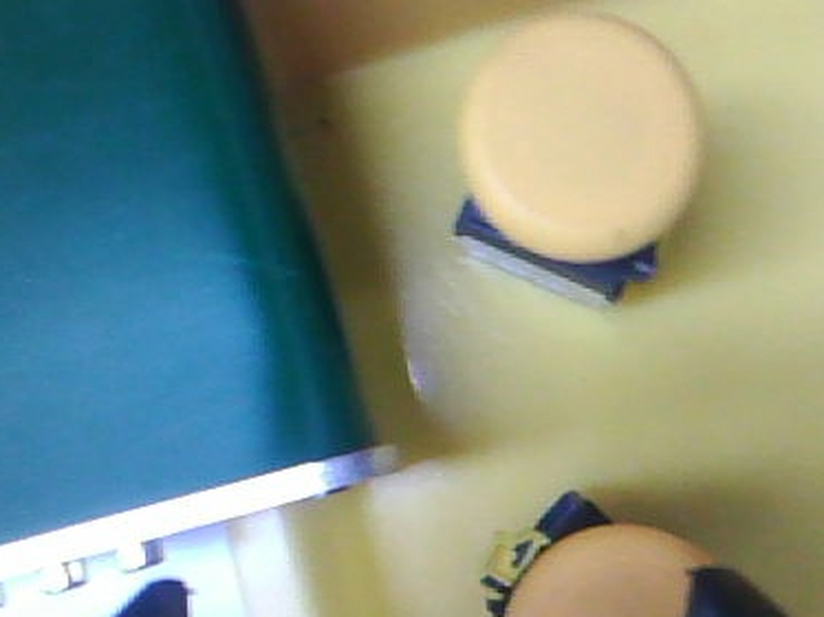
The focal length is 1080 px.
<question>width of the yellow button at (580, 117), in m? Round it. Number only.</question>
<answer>0.04</answer>
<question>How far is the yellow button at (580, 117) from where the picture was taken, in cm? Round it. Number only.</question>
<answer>17</answer>
